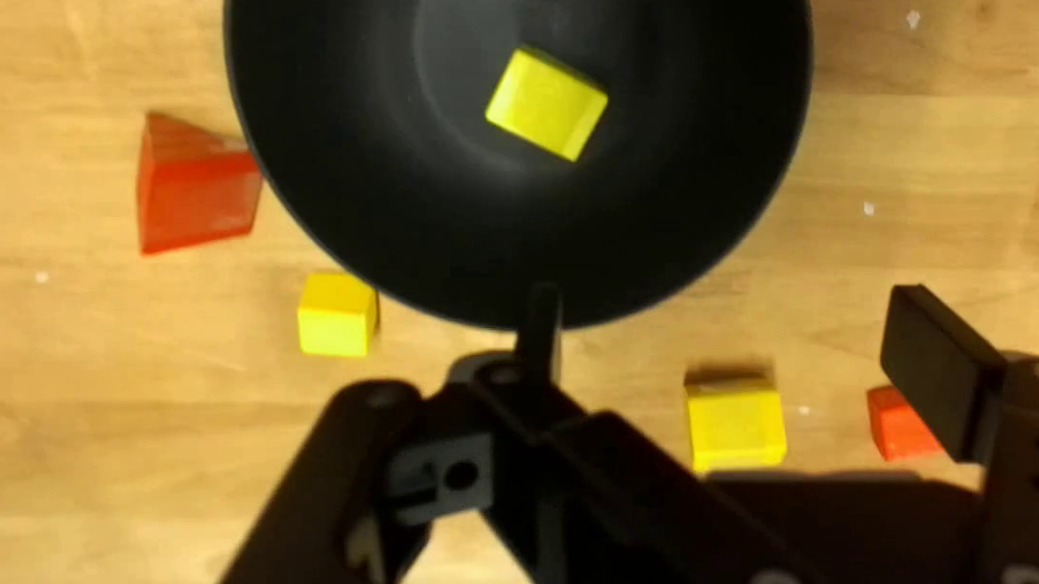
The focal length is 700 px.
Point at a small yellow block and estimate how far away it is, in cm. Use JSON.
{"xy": [337, 315], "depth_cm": 29.3}
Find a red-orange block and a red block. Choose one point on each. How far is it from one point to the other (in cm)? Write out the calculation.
Red-orange block: pixel (904, 438), depth ≈ 32.8 cm
Red block: pixel (200, 176), depth ≈ 25.9 cm
Offset in the image plane ≈ 30.9 cm
Depth offset = 32.8 - 25.9 = 6.9 cm
Straight-line distance = sqrt(offset in the image plane^2 + depth offset^2) = sqrt(30.9^2 + 6.9^2) = 31.7 cm
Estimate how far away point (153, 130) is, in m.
0.260
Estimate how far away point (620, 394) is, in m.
0.337
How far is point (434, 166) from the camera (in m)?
0.272
